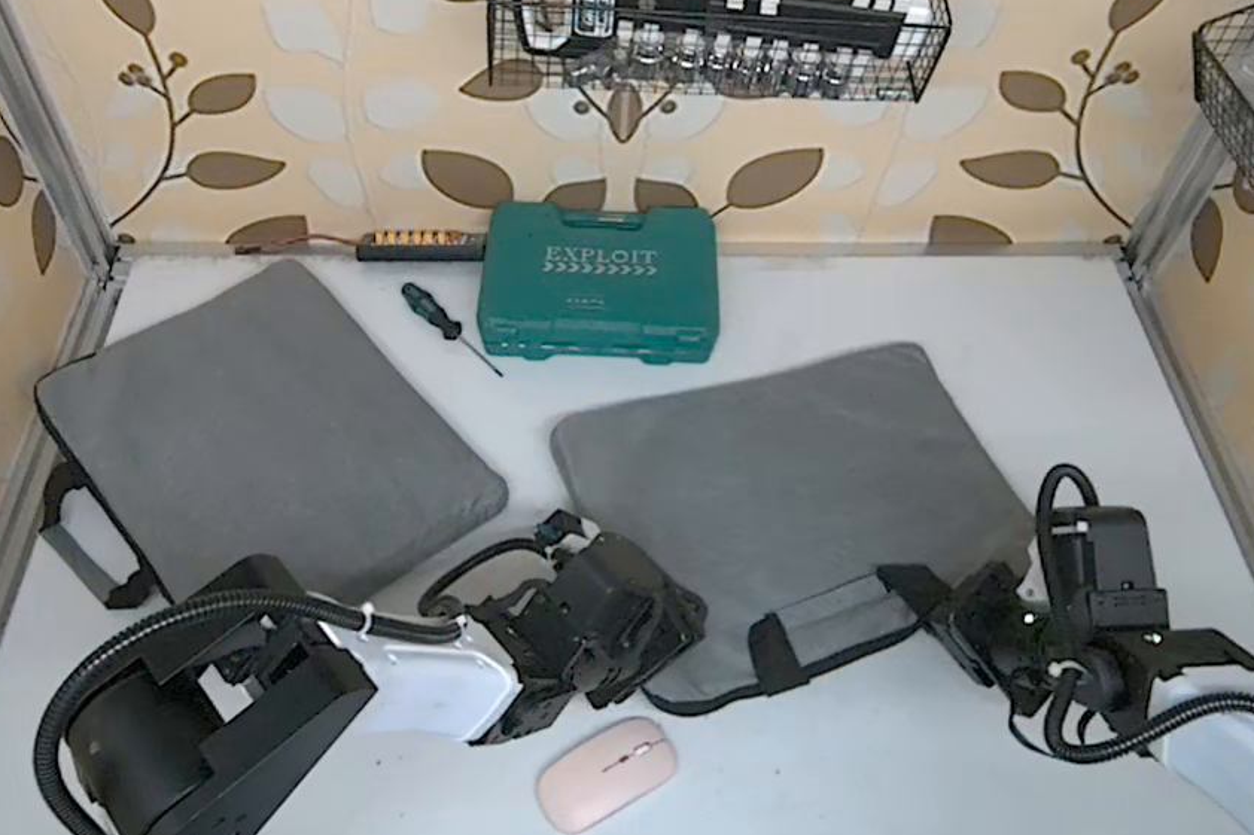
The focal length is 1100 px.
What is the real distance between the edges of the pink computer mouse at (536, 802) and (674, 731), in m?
0.122
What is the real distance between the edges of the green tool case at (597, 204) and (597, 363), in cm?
21.4
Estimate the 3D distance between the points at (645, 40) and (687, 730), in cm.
56.2
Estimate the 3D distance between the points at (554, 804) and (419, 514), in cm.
27.2
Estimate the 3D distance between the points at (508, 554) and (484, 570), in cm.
2.9
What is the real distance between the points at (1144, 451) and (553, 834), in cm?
67.0
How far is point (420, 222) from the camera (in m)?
1.222
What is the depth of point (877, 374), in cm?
110.6
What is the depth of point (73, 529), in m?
1.019
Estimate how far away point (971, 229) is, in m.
1.251
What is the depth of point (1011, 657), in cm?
76.5
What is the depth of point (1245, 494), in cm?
109.0
